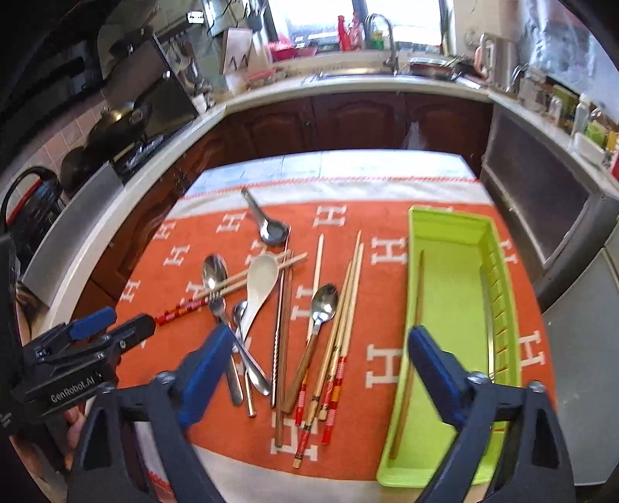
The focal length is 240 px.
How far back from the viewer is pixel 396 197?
365mm

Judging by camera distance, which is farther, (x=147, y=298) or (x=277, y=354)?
(x=147, y=298)

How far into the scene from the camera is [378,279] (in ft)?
0.911

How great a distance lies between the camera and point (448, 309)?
23.6cm

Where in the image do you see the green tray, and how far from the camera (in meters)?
(449, 294), 0.247 meters

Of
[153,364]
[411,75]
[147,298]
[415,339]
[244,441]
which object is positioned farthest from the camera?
[411,75]

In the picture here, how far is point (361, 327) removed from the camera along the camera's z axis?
245mm

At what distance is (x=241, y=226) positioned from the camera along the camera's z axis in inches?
14.96

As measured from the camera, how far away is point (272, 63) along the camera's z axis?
986 millimetres

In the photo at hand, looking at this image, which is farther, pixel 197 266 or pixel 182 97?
pixel 182 97

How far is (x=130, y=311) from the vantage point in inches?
11.96

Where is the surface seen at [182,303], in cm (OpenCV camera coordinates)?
(-19.3, 5.4, 29.0)

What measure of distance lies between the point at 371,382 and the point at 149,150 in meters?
0.894

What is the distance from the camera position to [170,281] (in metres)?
0.330

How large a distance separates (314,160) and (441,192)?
27.5cm

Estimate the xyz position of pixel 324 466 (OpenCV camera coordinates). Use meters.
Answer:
(0.003, 0.183, 0.160)

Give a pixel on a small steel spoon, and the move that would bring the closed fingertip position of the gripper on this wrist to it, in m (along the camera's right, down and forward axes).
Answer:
(323, 310), offset (0.003, 0.012, 0.127)

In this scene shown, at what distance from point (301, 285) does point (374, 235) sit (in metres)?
0.122

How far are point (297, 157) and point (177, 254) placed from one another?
33.9 cm
